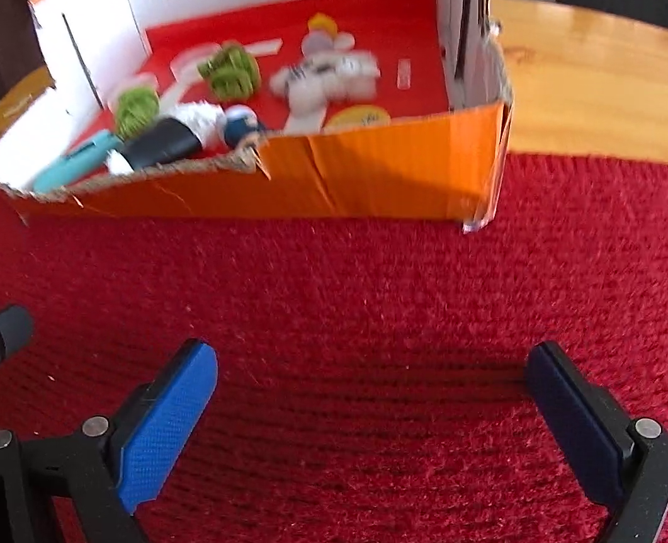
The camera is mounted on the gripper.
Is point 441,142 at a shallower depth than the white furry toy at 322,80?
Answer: Yes
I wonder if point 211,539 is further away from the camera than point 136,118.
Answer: No
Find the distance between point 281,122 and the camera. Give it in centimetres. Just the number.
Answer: 19.4
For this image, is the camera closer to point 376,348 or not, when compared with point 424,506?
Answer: No
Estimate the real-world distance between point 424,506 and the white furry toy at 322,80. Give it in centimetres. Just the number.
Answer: 19.2
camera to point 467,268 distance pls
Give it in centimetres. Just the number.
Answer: 13.3
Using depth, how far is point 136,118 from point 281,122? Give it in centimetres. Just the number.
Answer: 9.3
